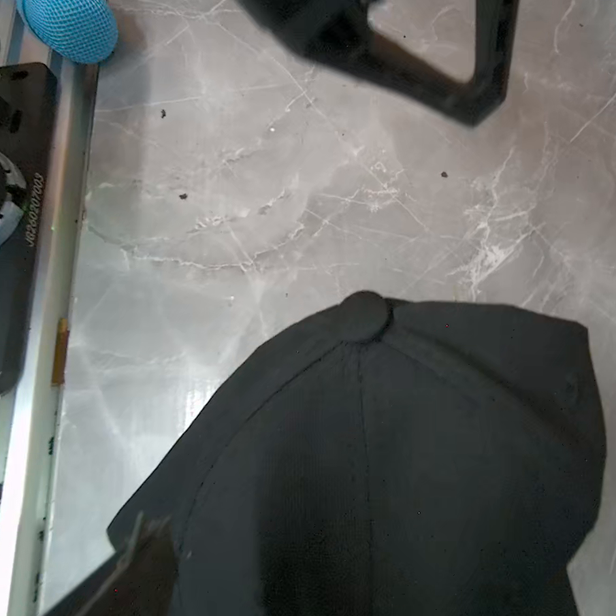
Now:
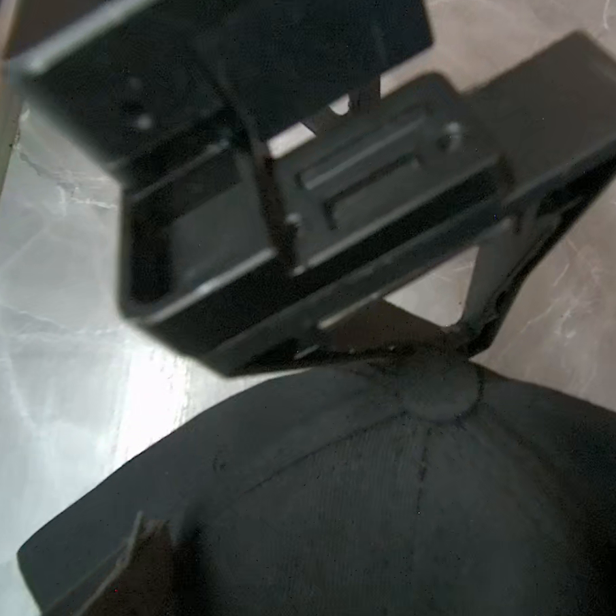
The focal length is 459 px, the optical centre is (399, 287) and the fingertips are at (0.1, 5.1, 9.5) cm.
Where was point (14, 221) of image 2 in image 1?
[90, 281]
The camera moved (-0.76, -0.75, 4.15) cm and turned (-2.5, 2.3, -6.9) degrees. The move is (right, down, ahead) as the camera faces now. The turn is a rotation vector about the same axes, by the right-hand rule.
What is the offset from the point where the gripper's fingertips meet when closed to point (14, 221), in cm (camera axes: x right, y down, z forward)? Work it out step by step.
In image 1: (90, 281)
Lens distortion: small
Corrected for the turn = (90, 281) rotated by (2.5, -2.3, 6.9) degrees = (66, 221)
Disparity in x = 66 − 14 = 52 px
Pixels from centre = 66 − 399 = -333 px
Depth = (focal length × move right − pixels from centre × move ahead) / disparity = (459 × (-0.76) − (-333) × 4.15) / 52 = (-348.84 − (-1381.95)) / 52 = 1033.11 / 52 = 19.9 cm
Right of the camera ≈ -16.7 cm
Down from the camera ≈ -2.6 cm
From the fingertips = (right, down, depth) − fingertips = (-16.7, -2.6, 19.9) − (0.1, 5.1, 9.5) = (-16.8, -7.7, 10.4) cm
Is that point where the fingertips would close? no
